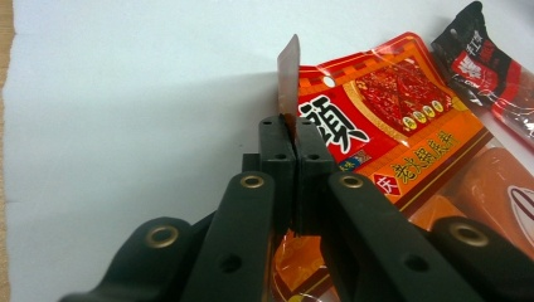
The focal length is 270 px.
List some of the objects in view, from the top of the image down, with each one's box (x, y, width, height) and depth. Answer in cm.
black snack packet: [432, 1, 102, 147], 21.1 cm
orange plastic package: [273, 33, 261, 269], 15.3 cm

